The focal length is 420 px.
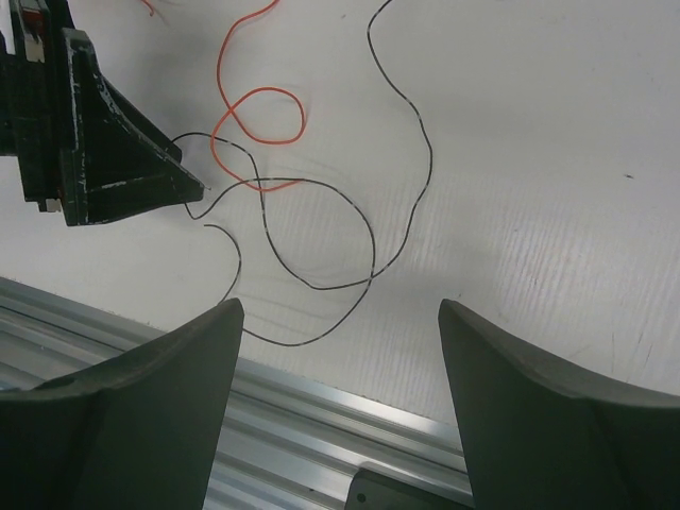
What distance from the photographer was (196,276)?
0.330m

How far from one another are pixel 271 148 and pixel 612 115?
0.225 metres

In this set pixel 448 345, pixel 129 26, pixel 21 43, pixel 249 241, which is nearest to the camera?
pixel 448 345

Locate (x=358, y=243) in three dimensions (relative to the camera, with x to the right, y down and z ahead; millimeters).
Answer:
(12, -12, 294)

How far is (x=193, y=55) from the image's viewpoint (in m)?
0.324

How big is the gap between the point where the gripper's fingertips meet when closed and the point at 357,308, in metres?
0.148

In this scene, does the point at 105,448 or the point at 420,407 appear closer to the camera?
the point at 105,448

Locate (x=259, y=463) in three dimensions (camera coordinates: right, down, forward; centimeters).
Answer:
(-6.3, 15.8, 32.0)

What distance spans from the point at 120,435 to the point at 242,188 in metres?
0.265

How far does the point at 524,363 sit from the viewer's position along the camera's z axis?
0.086 metres

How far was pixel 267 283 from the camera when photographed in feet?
1.030

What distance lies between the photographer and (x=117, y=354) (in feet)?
1.157

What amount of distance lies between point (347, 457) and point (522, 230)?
0.661 ft

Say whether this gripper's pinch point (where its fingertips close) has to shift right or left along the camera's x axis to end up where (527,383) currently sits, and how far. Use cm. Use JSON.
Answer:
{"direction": "right", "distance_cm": 3.7}

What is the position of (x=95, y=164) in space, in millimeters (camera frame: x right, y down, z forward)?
(-135, -53, 225)

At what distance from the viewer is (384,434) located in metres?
0.296

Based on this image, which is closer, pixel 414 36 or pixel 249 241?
pixel 414 36

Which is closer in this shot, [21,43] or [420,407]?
[21,43]

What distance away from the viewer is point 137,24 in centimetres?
33.7

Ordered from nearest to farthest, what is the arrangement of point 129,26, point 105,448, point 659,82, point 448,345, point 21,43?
point 105,448 < point 448,345 < point 21,43 < point 659,82 < point 129,26

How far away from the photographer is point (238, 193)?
0.318 meters

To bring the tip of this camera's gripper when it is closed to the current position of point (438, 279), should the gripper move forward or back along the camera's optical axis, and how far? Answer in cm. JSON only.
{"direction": "forward", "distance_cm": 13.1}

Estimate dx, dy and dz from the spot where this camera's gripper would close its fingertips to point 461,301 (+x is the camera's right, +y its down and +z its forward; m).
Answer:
(0.082, 0.009, 0.127)

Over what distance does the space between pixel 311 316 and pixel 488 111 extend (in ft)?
0.606

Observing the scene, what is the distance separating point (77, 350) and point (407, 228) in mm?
307

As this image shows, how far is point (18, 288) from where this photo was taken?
1.245 feet

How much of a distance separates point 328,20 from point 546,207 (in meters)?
0.198
